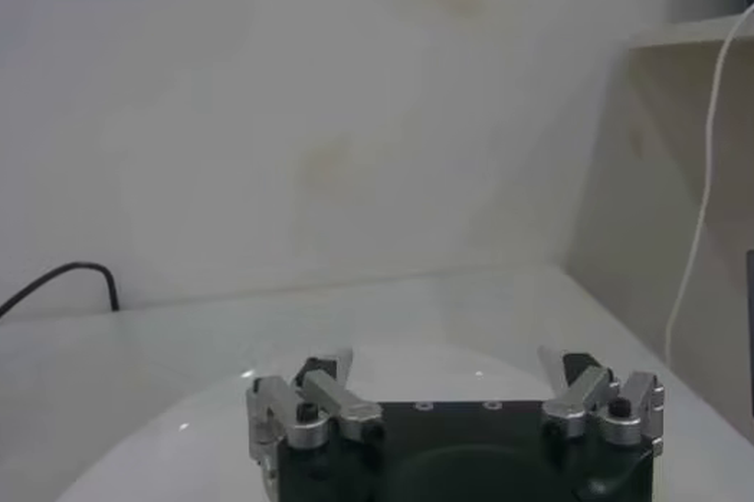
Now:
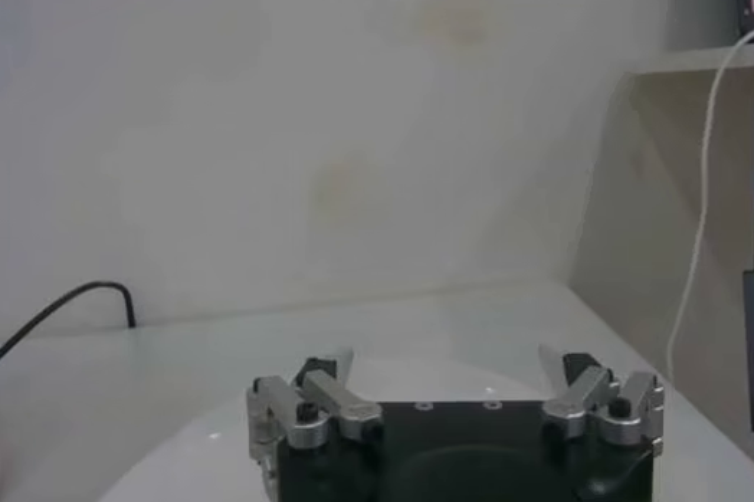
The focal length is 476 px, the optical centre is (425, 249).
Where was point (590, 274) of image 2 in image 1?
[588, 256]
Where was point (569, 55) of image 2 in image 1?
[567, 27]
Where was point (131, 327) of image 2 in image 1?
[114, 310]
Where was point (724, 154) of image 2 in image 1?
[727, 132]
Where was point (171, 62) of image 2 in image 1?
[149, 34]
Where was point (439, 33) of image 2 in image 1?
[431, 4]
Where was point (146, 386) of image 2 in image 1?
[127, 372]
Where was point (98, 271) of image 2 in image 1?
[79, 253]
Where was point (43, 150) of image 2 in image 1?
[16, 127]
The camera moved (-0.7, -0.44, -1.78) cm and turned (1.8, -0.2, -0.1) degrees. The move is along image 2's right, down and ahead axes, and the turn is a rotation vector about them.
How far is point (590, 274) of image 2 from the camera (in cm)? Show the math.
Match in image 1: (588, 256)
Lens distortion: small
Corrected for the turn = (588, 256) rotated by (-1.8, 0.2, 0.1) degrees = (590, 271)
Shift in y = 271 − 274 = -3 px, too small to triangulate
Estimated depth ≈ 62.1 cm
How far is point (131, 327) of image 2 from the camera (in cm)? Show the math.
Match in image 1: (114, 310)
Lens distortion: small
Corrected for the turn = (114, 310) rotated by (-1.8, 0.2, 0.1) degrees = (115, 325)
Shift in x = 115 − 131 = -16 px
Pixels from centre = 115 − 425 = -310 px
Depth = (focal length × move right − pixels from centre × move ahead) / shift = (476 × (-0.7) − (-310) × (-1.78)) / (-16) = (-333.2 − 551.8) / (-16) = -885 / (-16) = 55.3 cm
